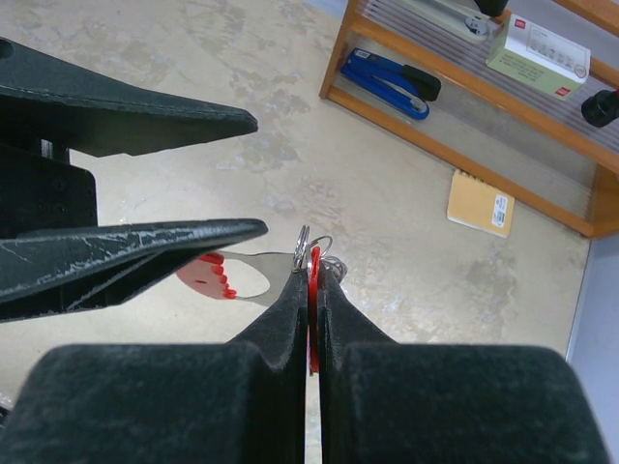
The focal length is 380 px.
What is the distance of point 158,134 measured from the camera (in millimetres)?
144

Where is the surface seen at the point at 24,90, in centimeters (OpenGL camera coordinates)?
(-8.4, 4.2, -10.8)

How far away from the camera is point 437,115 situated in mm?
619

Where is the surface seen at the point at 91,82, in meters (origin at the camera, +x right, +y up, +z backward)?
(-0.070, 0.048, -0.118)

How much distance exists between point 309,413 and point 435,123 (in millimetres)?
600

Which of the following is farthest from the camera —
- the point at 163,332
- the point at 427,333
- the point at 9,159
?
the point at 427,333

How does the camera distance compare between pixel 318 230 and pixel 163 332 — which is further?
pixel 318 230

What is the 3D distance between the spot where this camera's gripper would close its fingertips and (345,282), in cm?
37.6

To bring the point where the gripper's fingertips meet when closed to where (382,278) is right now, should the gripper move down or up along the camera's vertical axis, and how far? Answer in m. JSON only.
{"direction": "down", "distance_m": 0.043}

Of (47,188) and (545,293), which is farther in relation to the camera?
(545,293)

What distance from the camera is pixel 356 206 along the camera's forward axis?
1.814ft

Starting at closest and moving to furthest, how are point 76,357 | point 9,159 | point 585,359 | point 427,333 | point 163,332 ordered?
point 76,357
point 9,159
point 163,332
point 427,333
point 585,359

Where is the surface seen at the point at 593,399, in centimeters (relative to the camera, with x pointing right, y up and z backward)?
(38.8, -22.8, -52.5)

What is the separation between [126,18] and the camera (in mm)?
562

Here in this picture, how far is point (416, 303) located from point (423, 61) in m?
0.313

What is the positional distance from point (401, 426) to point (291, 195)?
20.31 inches

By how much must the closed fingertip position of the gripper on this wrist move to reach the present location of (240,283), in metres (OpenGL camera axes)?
(-0.097, -0.045, -0.345)

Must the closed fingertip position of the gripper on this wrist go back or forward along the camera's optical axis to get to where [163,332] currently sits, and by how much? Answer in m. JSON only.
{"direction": "forward", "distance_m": 0.314}

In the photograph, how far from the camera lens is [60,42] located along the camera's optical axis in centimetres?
53.4

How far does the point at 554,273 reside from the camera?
1.925 ft

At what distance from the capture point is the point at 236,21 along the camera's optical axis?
0.597 m

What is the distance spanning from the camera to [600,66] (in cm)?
49.6

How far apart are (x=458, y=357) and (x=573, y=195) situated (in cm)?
73.2

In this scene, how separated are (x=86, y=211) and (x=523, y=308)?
0.583 m

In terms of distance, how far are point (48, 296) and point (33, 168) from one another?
4.9 cm

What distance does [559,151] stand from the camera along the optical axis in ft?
2.127

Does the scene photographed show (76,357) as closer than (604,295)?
Yes
